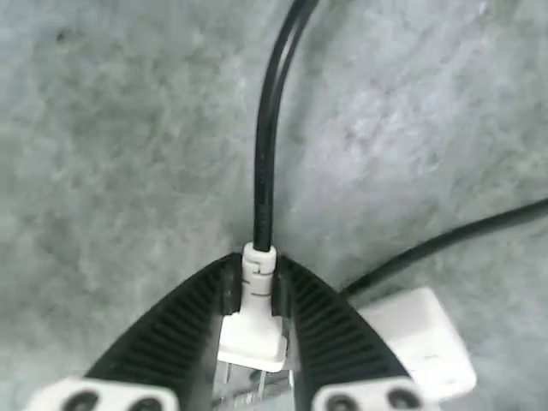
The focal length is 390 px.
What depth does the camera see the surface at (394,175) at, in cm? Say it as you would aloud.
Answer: twelve centimetres
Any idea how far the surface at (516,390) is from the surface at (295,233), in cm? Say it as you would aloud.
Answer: twelve centimetres
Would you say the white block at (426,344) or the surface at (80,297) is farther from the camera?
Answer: the surface at (80,297)
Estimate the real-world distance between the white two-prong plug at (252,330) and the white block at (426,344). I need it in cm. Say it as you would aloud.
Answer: five centimetres
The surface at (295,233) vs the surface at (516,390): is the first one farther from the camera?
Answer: no
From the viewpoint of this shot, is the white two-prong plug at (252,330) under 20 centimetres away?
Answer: yes
